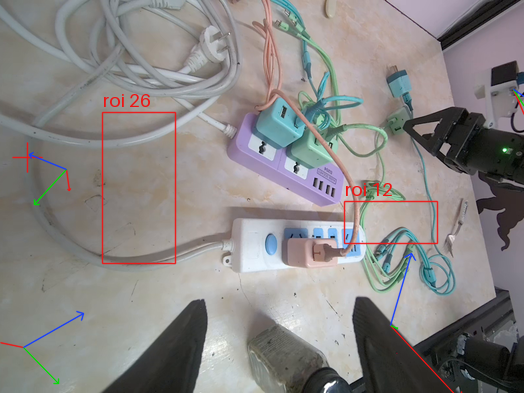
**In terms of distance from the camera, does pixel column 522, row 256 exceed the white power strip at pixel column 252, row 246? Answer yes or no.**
yes

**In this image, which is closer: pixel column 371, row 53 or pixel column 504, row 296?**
pixel column 371, row 53

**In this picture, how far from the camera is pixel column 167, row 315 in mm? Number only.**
217

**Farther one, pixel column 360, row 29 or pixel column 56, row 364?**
pixel column 360, row 29

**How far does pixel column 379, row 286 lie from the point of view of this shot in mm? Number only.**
345

